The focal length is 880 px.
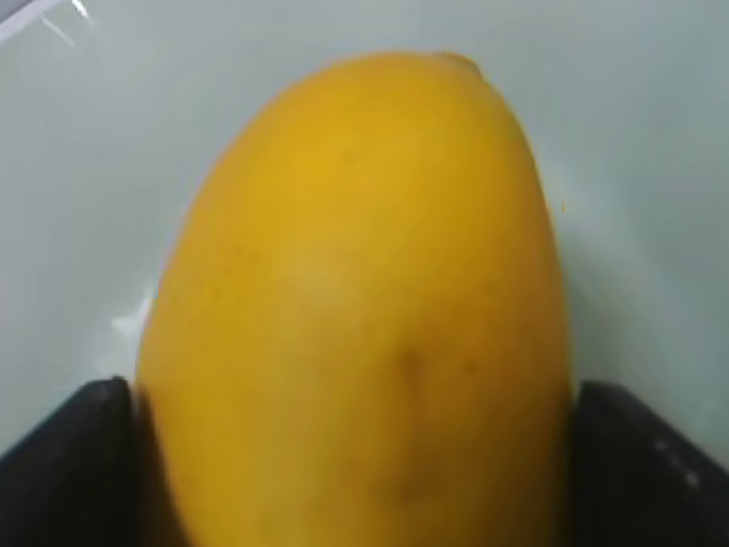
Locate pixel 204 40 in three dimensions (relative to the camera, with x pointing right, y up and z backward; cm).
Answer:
(-3.8, 5.5, -20.6)

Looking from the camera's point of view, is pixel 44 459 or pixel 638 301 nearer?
pixel 44 459

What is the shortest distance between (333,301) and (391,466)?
18mm

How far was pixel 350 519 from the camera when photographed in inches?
3.64

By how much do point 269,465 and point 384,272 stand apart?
0.079 ft

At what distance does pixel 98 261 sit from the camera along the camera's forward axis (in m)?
0.212

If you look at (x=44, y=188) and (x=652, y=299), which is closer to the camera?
(x=652, y=299)

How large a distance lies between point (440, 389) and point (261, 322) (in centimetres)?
2.1

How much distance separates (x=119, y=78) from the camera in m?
0.206

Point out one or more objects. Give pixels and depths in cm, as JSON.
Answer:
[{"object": "plate", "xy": [692, 80], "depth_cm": 16.2}, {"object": "mango", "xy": [359, 331], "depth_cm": 9.6}]

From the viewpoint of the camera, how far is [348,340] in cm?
9.6

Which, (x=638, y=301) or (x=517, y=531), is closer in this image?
(x=517, y=531)

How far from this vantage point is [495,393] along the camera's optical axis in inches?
3.92

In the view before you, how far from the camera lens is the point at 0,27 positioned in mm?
289

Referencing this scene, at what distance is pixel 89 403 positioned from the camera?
10.9 cm

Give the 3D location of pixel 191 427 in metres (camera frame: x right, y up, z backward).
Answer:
(-0.020, -0.017, -0.102)

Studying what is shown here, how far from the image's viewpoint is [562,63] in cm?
18.1
